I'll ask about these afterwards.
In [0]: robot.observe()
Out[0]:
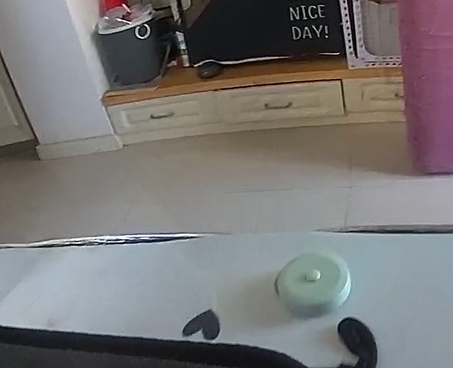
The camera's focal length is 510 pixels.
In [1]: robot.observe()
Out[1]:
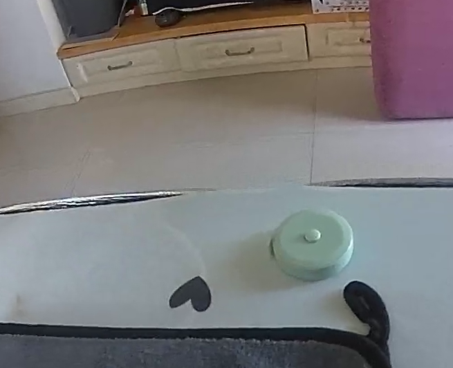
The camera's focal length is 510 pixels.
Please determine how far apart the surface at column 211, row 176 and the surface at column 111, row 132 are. roughly 0.53 m
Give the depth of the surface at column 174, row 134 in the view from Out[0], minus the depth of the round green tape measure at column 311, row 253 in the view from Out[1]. 1.84 m
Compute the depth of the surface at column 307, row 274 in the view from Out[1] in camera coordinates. roughly 0.30 m
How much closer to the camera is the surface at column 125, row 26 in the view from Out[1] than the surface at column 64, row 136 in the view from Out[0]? 0.32 m
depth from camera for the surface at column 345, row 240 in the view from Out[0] roughly 0.38 m
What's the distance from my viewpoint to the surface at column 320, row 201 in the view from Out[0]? roughly 1.61 m
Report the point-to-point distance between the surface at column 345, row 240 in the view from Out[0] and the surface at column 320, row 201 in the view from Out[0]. roughly 1.25 m
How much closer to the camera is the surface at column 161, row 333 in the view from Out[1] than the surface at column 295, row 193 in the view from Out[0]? 1.38 m
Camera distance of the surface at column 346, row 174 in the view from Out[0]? roughly 1.70 m
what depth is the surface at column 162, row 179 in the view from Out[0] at roughly 1.96 m
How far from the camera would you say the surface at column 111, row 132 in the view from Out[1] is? roughly 1.89 m
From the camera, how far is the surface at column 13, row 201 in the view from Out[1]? roughly 1.75 m
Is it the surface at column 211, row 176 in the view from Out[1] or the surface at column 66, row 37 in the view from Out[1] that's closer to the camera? the surface at column 211, row 176 in the view from Out[1]
